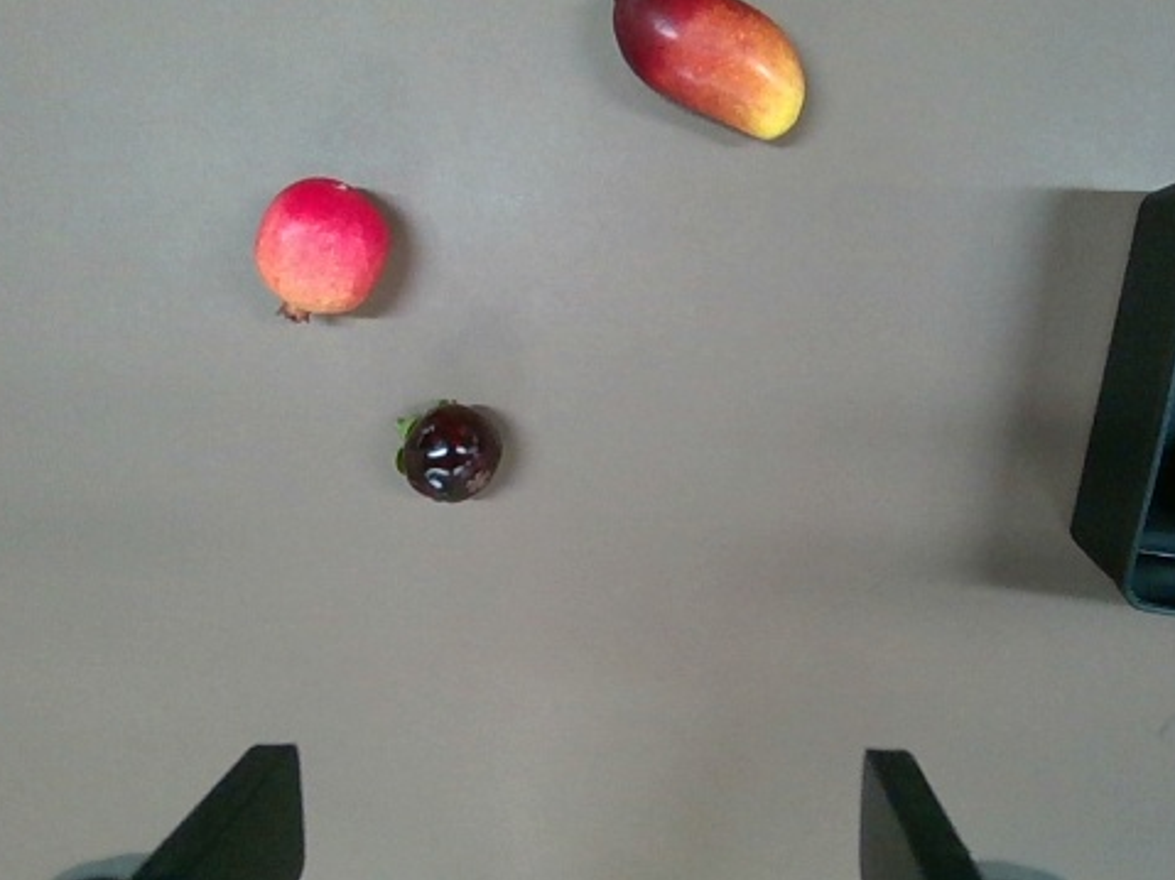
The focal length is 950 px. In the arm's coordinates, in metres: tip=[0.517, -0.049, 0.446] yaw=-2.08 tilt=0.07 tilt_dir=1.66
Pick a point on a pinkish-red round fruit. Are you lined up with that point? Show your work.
Pinkish-red round fruit: pixel (320, 251)
Spot straight below the gripper: (665, 447)
Offset right in the image ~ -0.191 m
Offset up in the image ~ 0.123 m
Image right, in the arm's axes = (cos(yaw), sin(yaw)) = (cos(-2.08), sin(-2.08)) = (-0.487, -0.873)
Image up, in the arm's axes = (-sin(yaw), cos(yaw)) = (0.873, -0.487)
Move = offset right * image right + offset up * image up = -0.191 * (-0.487, -0.873) + 0.123 * (0.873, -0.487) = (0.200, 0.107) m
Goal = tip + move = (0.517, -0.049) + (0.200, 0.107) = (0.717, 0.058) m
Distance to move = sqrt(0.200**2 + 0.107**2) = 0.227 m
Lined up (within 0.02 m)? 0.227 >= 0.02, so no
